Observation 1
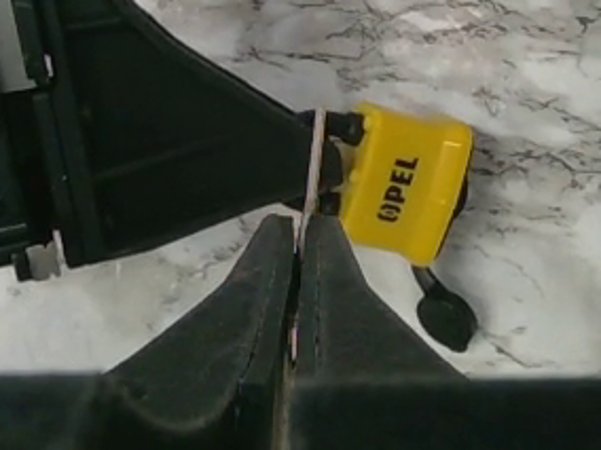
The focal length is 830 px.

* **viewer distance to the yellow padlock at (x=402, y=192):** 265 mm
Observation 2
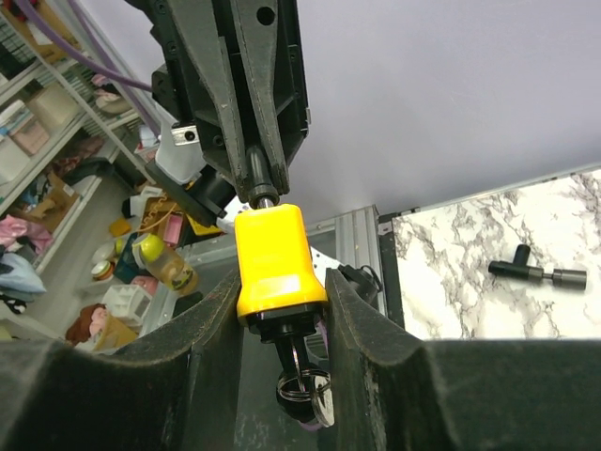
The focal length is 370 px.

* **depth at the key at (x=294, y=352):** 116 mm
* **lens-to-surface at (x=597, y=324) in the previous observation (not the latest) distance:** 288 mm
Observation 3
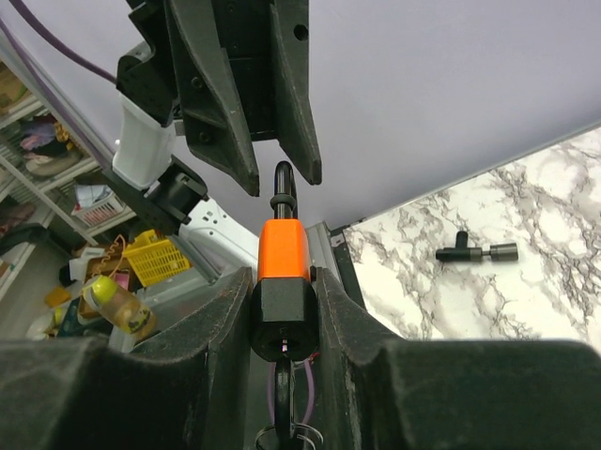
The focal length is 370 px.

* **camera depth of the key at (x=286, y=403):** 108 mm
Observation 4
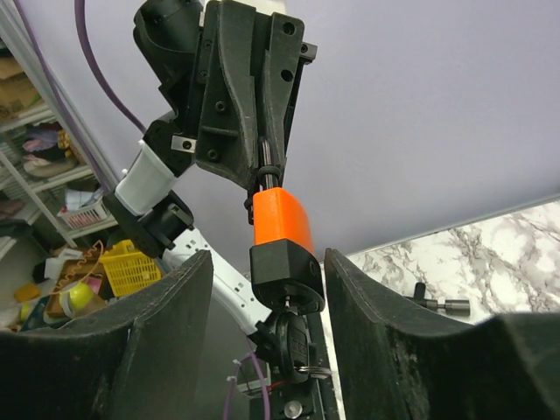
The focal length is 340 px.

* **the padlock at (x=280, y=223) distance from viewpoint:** 130 mm
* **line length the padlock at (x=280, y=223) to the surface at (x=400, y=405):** 77 mm
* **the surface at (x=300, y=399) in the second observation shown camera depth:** 115 mm
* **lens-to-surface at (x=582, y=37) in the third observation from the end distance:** 551 mm
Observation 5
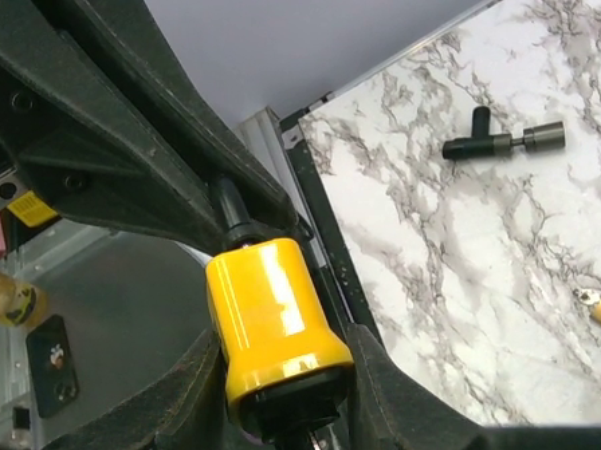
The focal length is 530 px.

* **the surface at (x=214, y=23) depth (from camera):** 662 mm
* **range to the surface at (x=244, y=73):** 734 mm
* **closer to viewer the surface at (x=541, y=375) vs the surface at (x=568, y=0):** The surface at (x=541, y=375)
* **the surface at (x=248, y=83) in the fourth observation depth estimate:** 190 mm
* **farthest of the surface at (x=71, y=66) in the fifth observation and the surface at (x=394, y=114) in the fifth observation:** The surface at (x=394, y=114) in the fifth observation
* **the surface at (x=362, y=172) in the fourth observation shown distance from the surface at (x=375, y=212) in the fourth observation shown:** 115 mm
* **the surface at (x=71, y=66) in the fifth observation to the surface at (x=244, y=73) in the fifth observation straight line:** 621 mm
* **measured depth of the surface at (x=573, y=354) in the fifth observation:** 478 mm
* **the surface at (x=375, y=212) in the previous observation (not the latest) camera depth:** 823 mm
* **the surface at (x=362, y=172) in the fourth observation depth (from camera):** 764 mm
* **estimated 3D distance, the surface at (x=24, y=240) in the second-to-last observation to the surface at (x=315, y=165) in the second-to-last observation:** 2585 mm
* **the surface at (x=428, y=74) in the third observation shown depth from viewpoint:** 684 mm
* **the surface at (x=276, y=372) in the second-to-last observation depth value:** 627 mm
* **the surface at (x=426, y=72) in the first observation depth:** 298 mm
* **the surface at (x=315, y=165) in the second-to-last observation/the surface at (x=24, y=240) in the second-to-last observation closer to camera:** The surface at (x=315, y=165) in the second-to-last observation
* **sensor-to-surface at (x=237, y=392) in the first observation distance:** 77 mm
